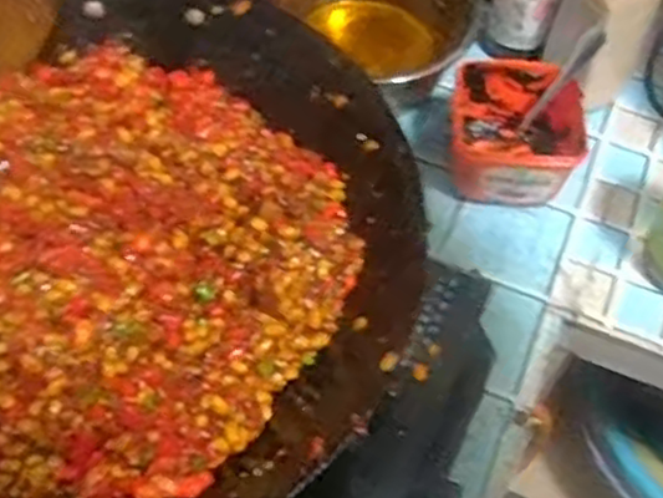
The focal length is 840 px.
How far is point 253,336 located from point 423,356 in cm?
13.8

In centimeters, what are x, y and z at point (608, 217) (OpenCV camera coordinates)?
(25.3, -2.9, 76.7)

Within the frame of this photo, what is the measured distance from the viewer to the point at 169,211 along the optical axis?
545 mm

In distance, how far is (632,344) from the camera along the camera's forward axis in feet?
2.327

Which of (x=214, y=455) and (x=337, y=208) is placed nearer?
(x=214, y=455)

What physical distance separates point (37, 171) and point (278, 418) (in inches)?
8.52

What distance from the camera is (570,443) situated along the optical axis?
1.104 m

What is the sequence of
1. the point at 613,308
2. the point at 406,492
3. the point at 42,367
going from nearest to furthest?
the point at 42,367, the point at 406,492, the point at 613,308

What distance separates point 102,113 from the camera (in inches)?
21.85

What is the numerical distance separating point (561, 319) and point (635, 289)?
0.074 m

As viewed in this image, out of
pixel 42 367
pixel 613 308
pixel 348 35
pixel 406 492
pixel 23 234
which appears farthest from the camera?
pixel 348 35

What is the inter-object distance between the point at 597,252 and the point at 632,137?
144 mm

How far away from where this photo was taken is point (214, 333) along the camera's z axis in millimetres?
526

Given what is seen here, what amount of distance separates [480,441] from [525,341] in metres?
0.096

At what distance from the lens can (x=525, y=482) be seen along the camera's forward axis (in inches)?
42.69

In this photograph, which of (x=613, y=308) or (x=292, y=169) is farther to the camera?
(x=613, y=308)

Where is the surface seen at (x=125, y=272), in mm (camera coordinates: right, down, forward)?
(-125, 14, 515)

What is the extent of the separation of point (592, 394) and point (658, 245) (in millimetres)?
272

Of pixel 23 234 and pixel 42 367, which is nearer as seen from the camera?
pixel 42 367

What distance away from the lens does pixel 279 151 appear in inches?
22.33

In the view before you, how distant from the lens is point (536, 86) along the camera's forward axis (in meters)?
0.767

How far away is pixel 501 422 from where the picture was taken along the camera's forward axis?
666 mm

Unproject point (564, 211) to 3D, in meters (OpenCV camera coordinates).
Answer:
(0.213, -0.035, 0.772)
